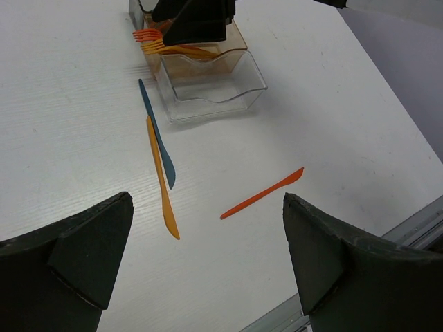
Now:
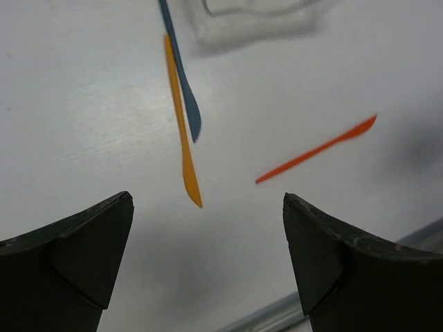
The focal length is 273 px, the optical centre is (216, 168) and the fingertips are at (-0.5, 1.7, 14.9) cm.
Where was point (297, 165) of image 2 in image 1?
[251, 204]
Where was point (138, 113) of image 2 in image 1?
[127, 168]
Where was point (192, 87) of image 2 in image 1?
[167, 149]
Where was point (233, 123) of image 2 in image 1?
[199, 174]
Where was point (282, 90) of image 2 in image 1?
[232, 152]
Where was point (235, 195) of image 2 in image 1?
[206, 229]
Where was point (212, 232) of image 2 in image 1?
[189, 260]
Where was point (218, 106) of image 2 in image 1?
[187, 163]
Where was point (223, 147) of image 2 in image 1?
[193, 192]
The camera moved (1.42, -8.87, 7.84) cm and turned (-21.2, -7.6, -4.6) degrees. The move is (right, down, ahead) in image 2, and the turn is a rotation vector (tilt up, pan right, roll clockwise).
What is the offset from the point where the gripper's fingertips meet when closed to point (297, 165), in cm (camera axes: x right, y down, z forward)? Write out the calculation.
In image 1: (251, 204)
Lens distortion: small
Corrected for the turn = (251, 204) rotated by (21.2, 7.6, 4.6) degrees = (291, 105)
Parallax in y = 105 - 165 = -60 px
Pixels from centre = 105 - 168 = -63 px
Depth = (focal length · move down - pixels from centre · move ahead) / parallax = (273 · (-8.87) - (-63) · 7.84) / (-60) = (-2421.51 - (-493.92)) / (-60) = -1927.59 / (-60) = 32.1 cm
Right of the camera = (x - centre x) · depth / focal length = (297 - 216) · 32.1 / 273 = 9.5 cm
Down from the camera = (y - centre y) · depth / focal length = (165 - 168) · 32.1 / 273 = -0.4 cm
Offset = (right, down, depth) - fingertips = (9.5, -0.4, 32.1) - (-0.5, 1.7, 14.9) = (10.0, -2.1, 17.2) cm
Between the fingers? no
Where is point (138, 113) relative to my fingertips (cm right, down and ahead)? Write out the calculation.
In image 1: (127, 168)
Lens distortion: small
Corrected for the turn = (127, 168) rotated by (21.2, 7.6, 4.6) degrees = (165, 58)
Parallax in y = 58 - 113 = -55 px
Pixels from centre = 58 - 168 = -110 px
Depth = (focal length · move down - pixels from centre · move ahead) / parallax = (273 · (-8.87) - (-110) · 7.84) / (-55) = (-2421.51 - (-862.4)) / (-55) = -1559.11 / (-55) = 28.3 cm
Right of the camera = (x - centre x) · depth / focal length = (138 - 216) · 28.3 / 273 = -8.1 cm
Down from the camera = (y - centre y) · depth / focal length = (113 - 168) · 28.3 / 273 = -5.7 cm
Offset = (right, down, depth) - fingertips = (-8.1, -5.7, 28.3) - (-0.5, 1.7, 14.9) = (-7.6, -7.4, 13.4) cm
Between the fingers? no
